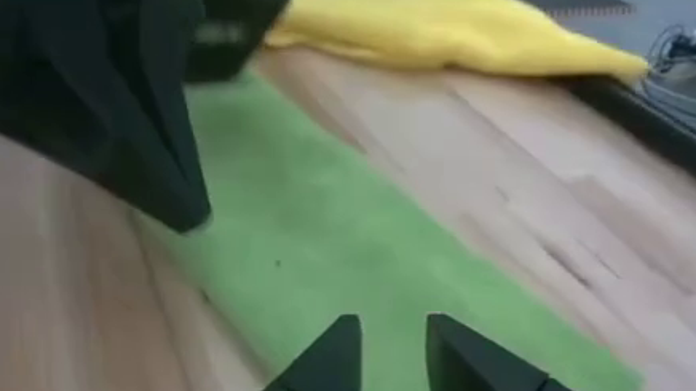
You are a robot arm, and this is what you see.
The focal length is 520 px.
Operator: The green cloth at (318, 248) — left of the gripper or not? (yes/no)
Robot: yes
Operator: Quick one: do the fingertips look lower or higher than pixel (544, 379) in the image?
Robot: In the image, the fingertips appear higher than pixel (544, 379).
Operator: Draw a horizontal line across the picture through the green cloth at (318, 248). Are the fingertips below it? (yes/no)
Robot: Yes.
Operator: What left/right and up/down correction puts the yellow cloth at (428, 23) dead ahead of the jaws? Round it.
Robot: The gripper is lined up with the yellow cloth at (428, 23) once it moves 5 cm to the right and 8 cm up.
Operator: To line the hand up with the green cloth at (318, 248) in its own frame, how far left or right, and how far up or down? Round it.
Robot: The alignment correction needed for the green cloth at (318, 248) in the tool frame is 2 cm to the left and 3 cm down.
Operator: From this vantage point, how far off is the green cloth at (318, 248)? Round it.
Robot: The distance between the lens and the green cloth at (318, 248) is 23 cm.
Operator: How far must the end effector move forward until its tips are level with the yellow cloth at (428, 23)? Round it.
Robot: The approach-axis offset between the TCP and the yellow cloth at (428, 23) is 33 cm.
